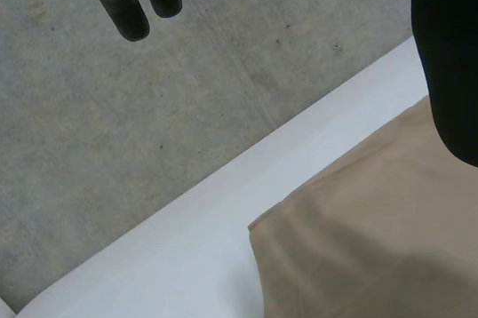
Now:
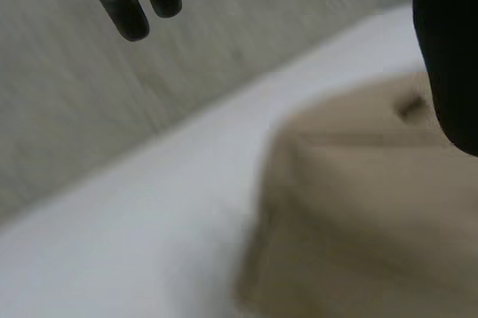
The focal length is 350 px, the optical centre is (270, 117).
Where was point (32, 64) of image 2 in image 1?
[173, 84]
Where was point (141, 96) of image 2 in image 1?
[267, 96]
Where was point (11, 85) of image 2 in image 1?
[161, 105]
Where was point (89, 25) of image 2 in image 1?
[212, 39]
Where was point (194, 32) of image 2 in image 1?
[303, 26]
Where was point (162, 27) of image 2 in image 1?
[274, 28]
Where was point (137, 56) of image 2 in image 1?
[257, 59]
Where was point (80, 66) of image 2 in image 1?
[211, 78]
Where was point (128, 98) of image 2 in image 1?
[256, 100]
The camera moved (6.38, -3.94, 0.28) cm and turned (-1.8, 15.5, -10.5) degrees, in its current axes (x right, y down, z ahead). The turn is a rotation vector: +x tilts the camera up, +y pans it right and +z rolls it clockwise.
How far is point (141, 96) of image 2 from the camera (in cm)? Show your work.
In image 1: (267, 96)
Lens distortion: small
With the camera's turn undone = (267, 96) rotated by (1.8, -15.5, 10.5) degrees = (175, 75)
Parallax in x = 175 - 141 = 34 px
Pixels from centre = 175 - 270 = -95 px
Depth = (focal length * move right - pixels from centre * move ahead) / parallax = (350 * 6.38 - (-95) * 0.28) / 34 = (2233 - (-26.6)) / 34 = 2259.6 / 34 = 66.5 cm
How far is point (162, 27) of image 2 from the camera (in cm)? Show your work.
In image 1: (274, 28)
Lens distortion: small
With the camera's turn undone = (274, 28) rotated by (1.8, -15.5, 10.5) degrees = (196, 7)
Parallax in x = 196 - 162 = 34 px
Pixels from centre = 196 - 270 = -74 px
Depth = (focal length * move right - pixels from centre * move ahead) / parallax = (350 * 6.38 - (-74) * 0.28) / 34 = (2233 - (-20.72)) / 34 = 2253.72 / 34 = 66.3 cm
